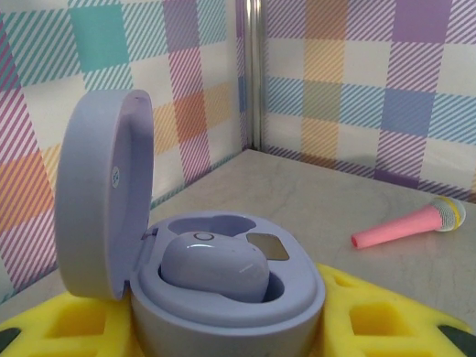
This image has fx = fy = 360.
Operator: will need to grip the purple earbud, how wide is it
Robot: about 1.1 cm
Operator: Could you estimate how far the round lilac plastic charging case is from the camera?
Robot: about 5.6 cm
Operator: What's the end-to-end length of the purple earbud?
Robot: about 2.0 cm
